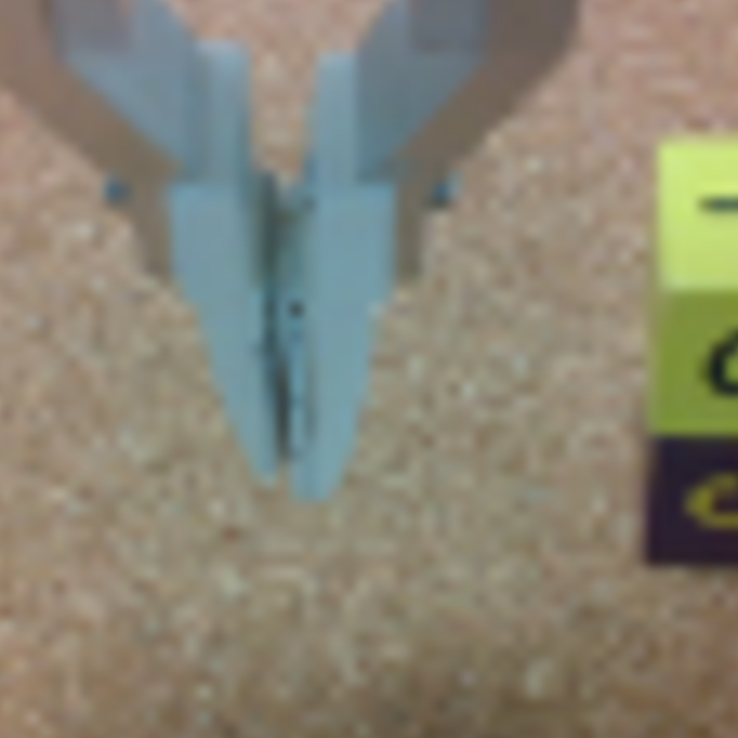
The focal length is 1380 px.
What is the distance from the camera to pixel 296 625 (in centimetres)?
24.1

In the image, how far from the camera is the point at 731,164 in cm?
21.1

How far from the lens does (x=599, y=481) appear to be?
0.257 metres

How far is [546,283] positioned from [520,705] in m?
0.098

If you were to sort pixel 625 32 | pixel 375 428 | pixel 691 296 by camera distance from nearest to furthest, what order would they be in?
1. pixel 691 296
2. pixel 375 428
3. pixel 625 32

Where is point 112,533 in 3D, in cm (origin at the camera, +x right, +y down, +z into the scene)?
(-4.8, 3.1, 25.8)

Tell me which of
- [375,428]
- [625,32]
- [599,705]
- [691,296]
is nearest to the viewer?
[691,296]

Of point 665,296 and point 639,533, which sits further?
point 639,533

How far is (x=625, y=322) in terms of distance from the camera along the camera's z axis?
0.283 m

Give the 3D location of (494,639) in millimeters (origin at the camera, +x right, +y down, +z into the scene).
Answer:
(21, 46, 237)

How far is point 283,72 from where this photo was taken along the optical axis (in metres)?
0.346

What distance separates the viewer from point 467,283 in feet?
0.963

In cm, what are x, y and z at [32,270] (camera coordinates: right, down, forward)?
(-7.4, -2.2, 30.7)

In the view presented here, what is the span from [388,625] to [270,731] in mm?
28

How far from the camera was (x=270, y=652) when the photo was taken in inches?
9.37

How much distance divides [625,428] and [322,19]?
0.151 metres

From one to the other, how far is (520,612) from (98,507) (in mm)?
82

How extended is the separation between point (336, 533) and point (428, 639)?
2.8 centimetres

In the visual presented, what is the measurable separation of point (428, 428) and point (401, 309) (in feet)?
0.107

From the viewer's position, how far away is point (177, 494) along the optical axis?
0.262 meters

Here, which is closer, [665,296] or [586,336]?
[665,296]

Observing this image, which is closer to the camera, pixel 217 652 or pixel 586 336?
pixel 217 652

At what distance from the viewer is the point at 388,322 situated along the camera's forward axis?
0.944 feet
